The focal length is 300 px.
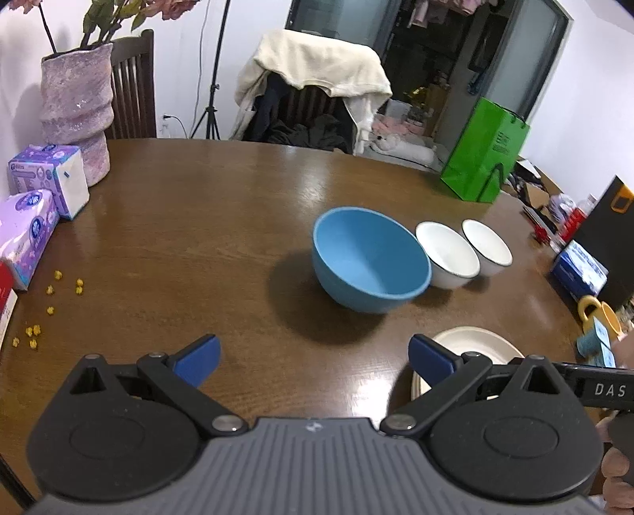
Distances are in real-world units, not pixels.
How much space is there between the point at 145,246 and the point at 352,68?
1212 millimetres

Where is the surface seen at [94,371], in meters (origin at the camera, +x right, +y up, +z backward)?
(-0.071, -0.035, -0.071)

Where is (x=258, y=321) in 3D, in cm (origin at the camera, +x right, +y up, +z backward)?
(-6.3, -6.2, -31.9)

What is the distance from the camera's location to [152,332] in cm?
27.2

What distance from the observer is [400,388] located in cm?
30.1

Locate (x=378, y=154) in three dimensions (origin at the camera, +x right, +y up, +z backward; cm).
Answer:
(61.9, 107.9, -272.7)

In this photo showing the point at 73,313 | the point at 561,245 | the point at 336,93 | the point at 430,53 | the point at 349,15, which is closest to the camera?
the point at 73,313

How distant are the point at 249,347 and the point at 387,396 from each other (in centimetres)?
15.6

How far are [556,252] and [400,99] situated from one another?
356.6cm

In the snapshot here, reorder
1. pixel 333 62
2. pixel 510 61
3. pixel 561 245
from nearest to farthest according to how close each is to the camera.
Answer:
1. pixel 561 245
2. pixel 333 62
3. pixel 510 61

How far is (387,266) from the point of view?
401 millimetres

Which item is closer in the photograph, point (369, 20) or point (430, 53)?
point (369, 20)

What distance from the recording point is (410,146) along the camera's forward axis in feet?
9.113

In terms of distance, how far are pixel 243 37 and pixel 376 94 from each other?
32.82 inches

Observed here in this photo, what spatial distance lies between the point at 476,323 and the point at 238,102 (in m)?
1.301

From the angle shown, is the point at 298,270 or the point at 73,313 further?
the point at 298,270

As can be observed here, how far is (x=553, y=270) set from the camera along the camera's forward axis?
1.914ft

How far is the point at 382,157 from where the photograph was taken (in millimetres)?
2711

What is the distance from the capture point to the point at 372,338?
34.0cm

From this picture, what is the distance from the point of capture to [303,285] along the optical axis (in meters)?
0.372

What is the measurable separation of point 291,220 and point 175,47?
141.6 cm

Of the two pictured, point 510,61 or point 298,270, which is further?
point 510,61

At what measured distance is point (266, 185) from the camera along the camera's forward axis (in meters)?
0.508
